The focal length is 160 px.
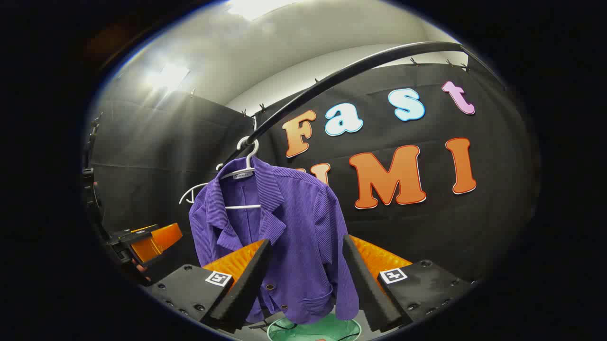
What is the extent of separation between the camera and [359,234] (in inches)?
29.98

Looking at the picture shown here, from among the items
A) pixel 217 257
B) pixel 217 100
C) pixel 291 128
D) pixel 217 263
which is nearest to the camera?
pixel 217 263

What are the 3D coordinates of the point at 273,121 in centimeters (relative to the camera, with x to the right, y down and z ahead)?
(-5.8, -11.3, 26.5)

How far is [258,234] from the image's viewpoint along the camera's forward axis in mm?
305

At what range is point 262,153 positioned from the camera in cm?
131.6

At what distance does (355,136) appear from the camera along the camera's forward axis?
2.718 feet

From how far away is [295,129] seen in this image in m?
1.130

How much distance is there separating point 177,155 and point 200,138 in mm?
239

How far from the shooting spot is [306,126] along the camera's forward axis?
106.4cm

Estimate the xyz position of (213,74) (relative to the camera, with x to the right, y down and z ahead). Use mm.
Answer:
(-1489, -1850, 1616)

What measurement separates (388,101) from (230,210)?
969 millimetres

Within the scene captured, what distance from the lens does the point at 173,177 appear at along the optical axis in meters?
0.755

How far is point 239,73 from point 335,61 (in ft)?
4.974

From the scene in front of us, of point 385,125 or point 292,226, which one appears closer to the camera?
point 292,226

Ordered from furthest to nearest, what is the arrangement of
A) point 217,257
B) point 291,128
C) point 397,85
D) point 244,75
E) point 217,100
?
point 217,100
point 244,75
point 291,128
point 397,85
point 217,257

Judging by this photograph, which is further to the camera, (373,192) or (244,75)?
(244,75)

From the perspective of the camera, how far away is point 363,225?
0.756 metres

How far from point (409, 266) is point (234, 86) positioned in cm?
298.3

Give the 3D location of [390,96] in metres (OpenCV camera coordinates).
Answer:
(0.509, -0.526, 0.692)

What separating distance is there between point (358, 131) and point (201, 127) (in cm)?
113.8

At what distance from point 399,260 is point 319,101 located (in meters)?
1.160

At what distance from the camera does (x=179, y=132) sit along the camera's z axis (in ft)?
2.637

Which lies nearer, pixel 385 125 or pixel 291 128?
pixel 385 125
